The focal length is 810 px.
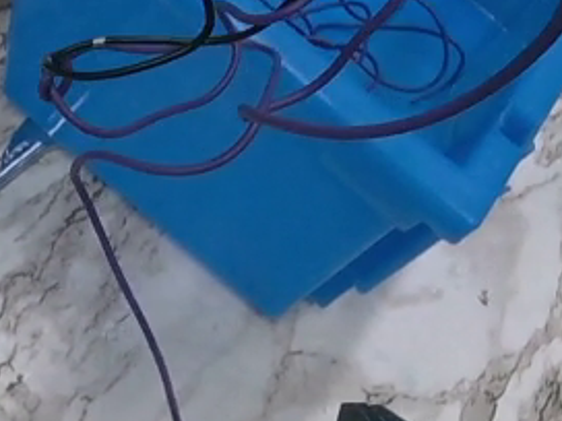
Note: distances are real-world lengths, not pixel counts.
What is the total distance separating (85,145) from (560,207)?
21.7 centimetres

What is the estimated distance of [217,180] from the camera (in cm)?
24.9

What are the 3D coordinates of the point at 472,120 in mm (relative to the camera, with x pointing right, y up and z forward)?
(52, 24, 238)

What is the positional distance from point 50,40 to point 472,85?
181 mm

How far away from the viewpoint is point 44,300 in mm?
265

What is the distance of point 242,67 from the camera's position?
204 mm

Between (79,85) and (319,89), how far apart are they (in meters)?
0.09

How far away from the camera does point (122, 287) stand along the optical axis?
27.8 cm

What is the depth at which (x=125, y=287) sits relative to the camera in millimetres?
278

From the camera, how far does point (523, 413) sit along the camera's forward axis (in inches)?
12.66

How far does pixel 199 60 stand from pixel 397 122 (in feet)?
0.17

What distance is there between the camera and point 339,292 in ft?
0.92

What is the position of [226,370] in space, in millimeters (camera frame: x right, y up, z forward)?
(-19, -56, 280)

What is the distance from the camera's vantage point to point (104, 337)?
0.27m

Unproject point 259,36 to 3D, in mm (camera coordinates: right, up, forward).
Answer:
(-6, 40, 195)

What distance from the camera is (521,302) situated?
0.35 metres
